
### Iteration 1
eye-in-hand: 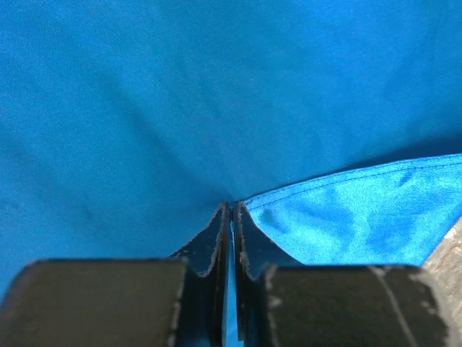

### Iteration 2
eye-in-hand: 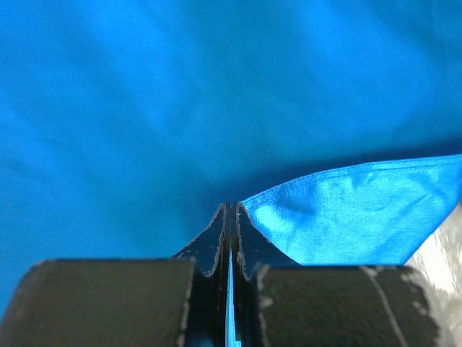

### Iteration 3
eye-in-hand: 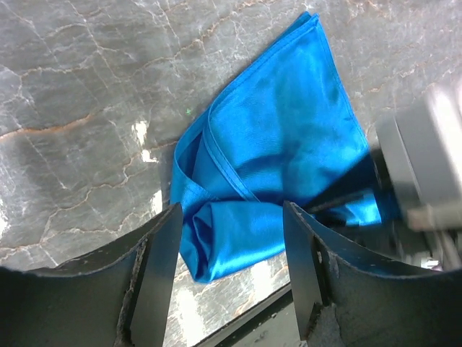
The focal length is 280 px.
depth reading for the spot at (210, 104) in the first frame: 140 mm.
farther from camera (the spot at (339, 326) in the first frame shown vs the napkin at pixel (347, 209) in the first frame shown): The napkin at pixel (347, 209) in the first frame shown.
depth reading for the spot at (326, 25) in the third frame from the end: 140 mm.
